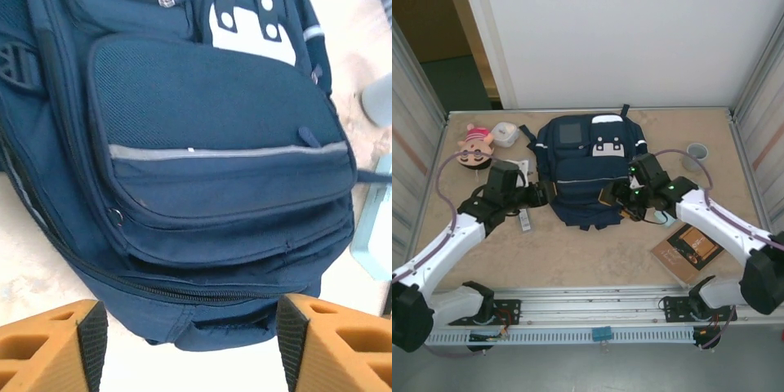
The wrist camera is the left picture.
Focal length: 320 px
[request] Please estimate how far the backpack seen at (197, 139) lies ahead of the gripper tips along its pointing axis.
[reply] Close to 15.0 centimetres.
